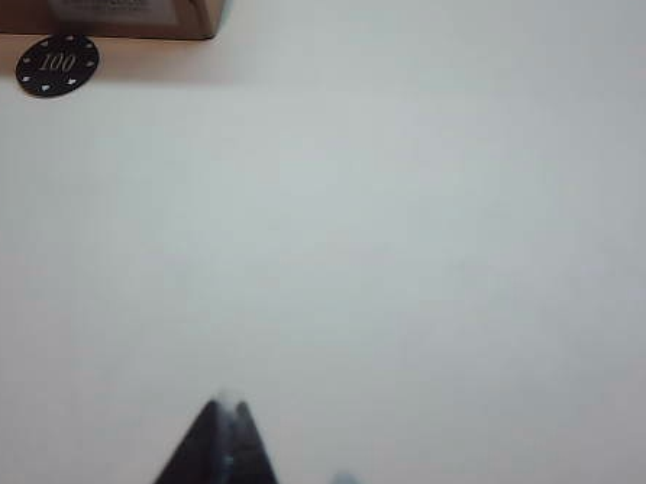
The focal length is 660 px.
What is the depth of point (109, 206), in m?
0.264
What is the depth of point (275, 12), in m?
0.321
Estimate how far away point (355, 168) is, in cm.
26.2
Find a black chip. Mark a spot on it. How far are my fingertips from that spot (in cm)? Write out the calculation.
Where the fingertips would meet: at (226, 403), depth ≈ 9.6 cm
Black chip: at (58, 63), depth ≈ 31.4 cm
Ahead = object depth - fingertip depth = 31.4 - 9.6 = 21.8 cm
Right of the fingertips ≈ -10.0 cm
Down from the fingertips ≈ -7.7 cm
Total distance = √(ahead² + right² + down²) = √(21.8² + (-10.0)² + (-7.7)²) = 25.2 cm
